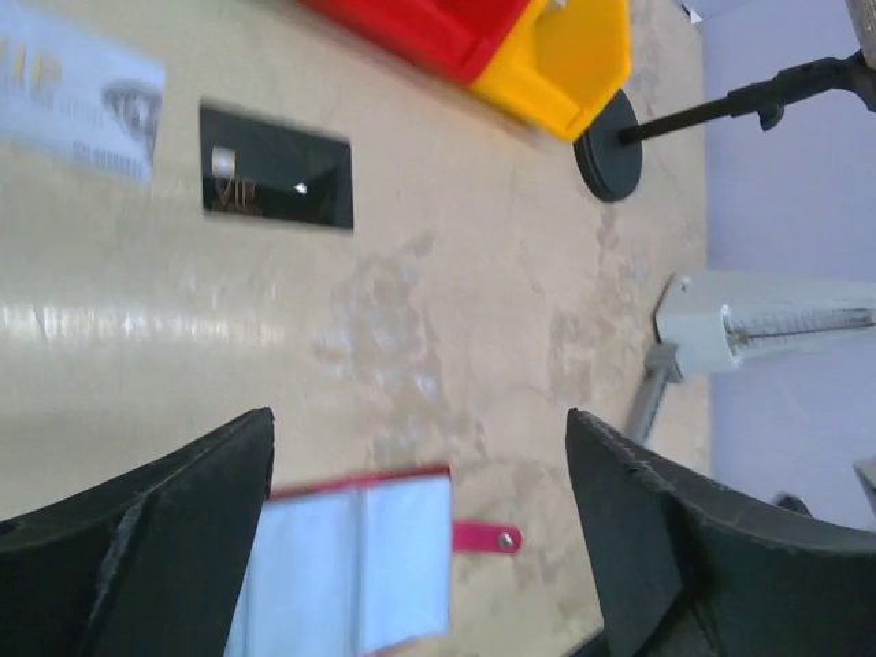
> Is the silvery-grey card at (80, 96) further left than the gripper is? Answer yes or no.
Yes
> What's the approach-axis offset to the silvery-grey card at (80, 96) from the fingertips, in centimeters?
About 12.9 centimeters.
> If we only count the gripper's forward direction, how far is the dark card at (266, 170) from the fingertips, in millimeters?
That'd be 157 millimeters.
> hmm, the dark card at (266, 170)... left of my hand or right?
Left, that's it.
